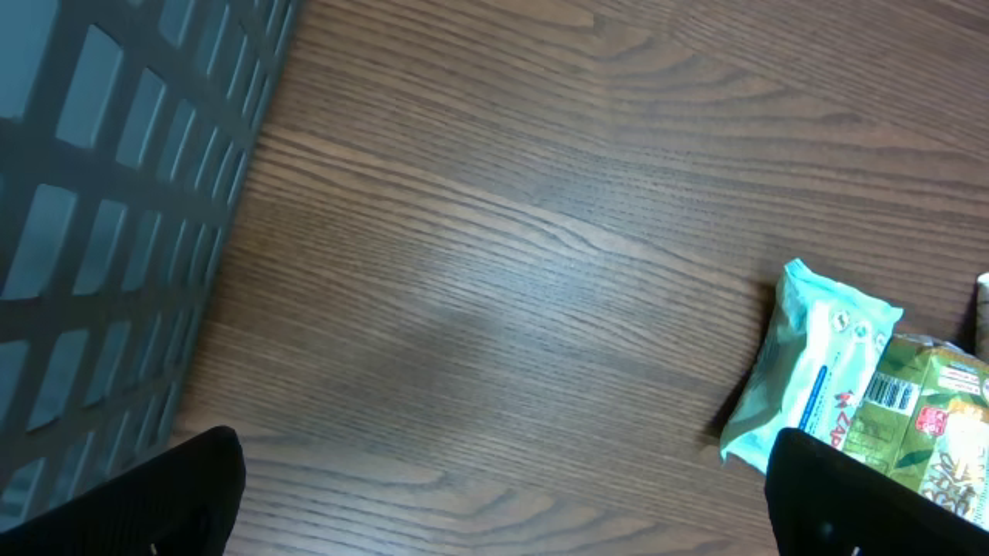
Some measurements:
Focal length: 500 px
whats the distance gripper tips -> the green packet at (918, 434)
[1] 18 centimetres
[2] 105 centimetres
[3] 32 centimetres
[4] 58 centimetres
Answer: 3
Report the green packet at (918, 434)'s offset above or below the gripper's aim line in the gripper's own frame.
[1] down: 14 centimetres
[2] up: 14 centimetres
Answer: 1
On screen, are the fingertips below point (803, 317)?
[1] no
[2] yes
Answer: 2
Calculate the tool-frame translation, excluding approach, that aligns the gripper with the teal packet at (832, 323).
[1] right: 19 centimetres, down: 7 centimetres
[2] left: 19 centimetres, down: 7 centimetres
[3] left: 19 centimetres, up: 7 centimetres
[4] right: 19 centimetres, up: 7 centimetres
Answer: 1
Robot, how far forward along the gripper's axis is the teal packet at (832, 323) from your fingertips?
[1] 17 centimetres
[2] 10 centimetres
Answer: 1
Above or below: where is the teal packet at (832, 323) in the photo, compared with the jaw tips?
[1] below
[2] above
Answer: 2
